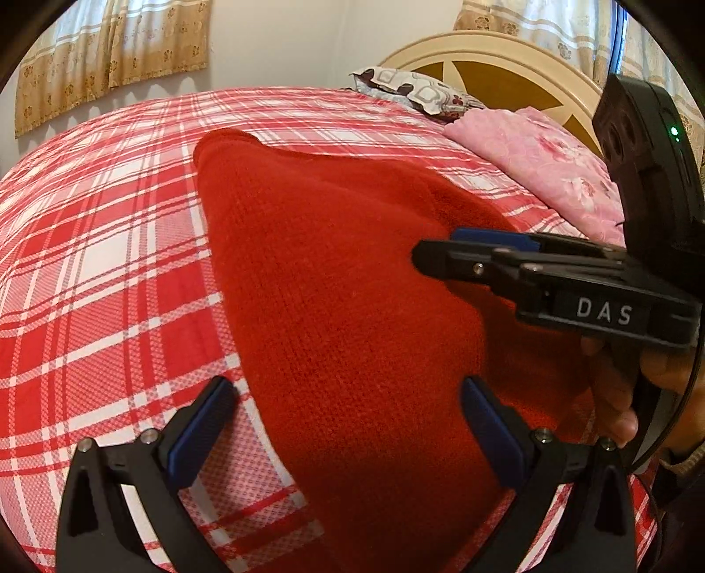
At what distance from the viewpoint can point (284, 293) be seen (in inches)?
3.92

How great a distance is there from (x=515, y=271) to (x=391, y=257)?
0.193 feet

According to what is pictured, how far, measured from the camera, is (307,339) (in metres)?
0.093

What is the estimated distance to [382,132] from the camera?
17.02 inches

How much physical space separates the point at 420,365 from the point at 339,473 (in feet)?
0.167

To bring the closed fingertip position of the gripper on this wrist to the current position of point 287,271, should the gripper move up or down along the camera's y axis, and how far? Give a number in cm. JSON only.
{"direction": "up", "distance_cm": 4.6}

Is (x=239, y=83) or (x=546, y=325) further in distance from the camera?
(x=239, y=83)

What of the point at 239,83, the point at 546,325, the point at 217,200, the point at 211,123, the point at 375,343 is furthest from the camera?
the point at 239,83

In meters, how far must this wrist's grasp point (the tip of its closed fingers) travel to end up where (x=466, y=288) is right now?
0.077

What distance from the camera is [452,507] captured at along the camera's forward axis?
0.243 feet

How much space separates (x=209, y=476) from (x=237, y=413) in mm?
31

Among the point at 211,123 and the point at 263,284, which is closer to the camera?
the point at 263,284

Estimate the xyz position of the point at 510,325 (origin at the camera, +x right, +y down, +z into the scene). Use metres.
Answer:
(0.089, 0.014, 0.125)

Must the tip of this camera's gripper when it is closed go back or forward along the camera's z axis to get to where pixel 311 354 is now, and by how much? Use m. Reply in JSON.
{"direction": "back", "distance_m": 0.039}

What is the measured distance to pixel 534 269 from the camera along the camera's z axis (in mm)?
70

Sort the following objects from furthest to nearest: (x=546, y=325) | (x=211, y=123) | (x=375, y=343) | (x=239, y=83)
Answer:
(x=239, y=83), (x=211, y=123), (x=375, y=343), (x=546, y=325)

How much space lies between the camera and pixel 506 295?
0.086 m

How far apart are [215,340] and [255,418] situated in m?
0.044

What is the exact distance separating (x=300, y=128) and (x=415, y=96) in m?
0.660

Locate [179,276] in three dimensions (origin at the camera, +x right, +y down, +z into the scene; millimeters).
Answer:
(-100, -14, 141)

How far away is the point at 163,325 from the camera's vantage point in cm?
11.8

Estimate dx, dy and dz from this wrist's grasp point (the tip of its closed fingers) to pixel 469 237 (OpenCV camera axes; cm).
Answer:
(7.7, -7.3, 1.9)

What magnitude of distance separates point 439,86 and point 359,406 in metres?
1.069

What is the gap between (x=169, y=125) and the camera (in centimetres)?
34.8

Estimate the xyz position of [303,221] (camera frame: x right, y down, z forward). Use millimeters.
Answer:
(-18, -35, 115)

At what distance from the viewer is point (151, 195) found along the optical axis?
0.616 ft

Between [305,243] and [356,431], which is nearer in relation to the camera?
[356,431]
